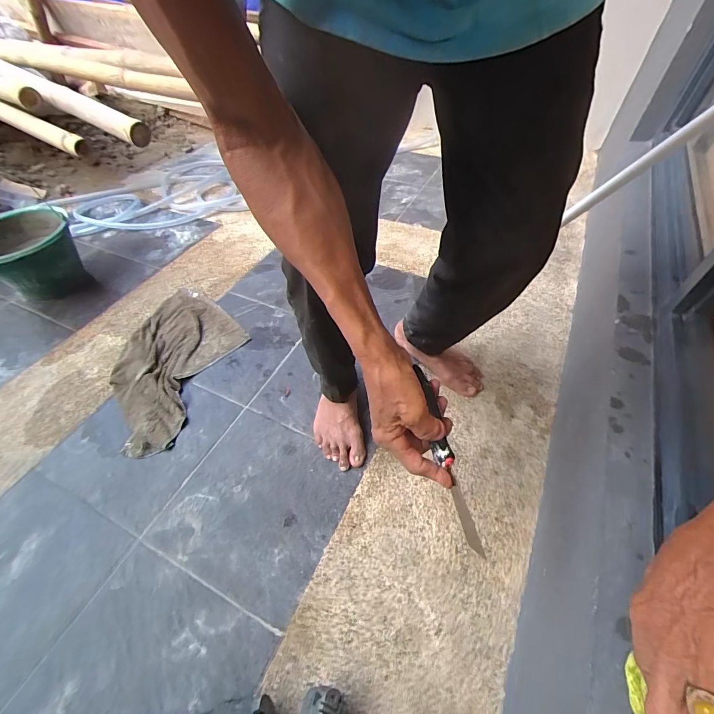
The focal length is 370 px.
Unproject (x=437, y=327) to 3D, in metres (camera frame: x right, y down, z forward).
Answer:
(0.155, -0.056, 0.714)

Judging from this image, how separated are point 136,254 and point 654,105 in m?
1.54

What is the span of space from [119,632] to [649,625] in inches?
26.02

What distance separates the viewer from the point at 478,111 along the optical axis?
1.421ft

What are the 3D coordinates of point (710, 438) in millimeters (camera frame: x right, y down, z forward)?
(387, 90, 408)

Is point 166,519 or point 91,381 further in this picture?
point 91,381

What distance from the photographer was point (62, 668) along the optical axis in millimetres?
511

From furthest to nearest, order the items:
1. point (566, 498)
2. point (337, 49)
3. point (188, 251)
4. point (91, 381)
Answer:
point (188, 251), point (91, 381), point (566, 498), point (337, 49)

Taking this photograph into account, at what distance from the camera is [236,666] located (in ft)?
1.69

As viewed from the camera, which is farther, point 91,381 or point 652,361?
point 91,381

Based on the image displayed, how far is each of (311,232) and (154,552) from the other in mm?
608

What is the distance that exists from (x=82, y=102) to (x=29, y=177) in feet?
1.64

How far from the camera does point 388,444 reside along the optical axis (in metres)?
0.37

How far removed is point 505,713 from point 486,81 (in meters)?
0.77

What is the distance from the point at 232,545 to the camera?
61.6cm

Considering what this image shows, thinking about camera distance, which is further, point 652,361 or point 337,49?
point 652,361

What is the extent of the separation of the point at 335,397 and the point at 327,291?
38.9 centimetres

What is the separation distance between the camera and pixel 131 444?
73.0 centimetres

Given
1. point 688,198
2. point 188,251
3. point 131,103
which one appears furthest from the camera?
point 131,103

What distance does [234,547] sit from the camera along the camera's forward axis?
0.61m

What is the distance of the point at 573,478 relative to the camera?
536 mm

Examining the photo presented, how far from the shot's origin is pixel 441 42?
13.45 inches

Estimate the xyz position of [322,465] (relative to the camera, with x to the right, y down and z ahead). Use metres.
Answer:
(-0.068, 0.211, 0.708)
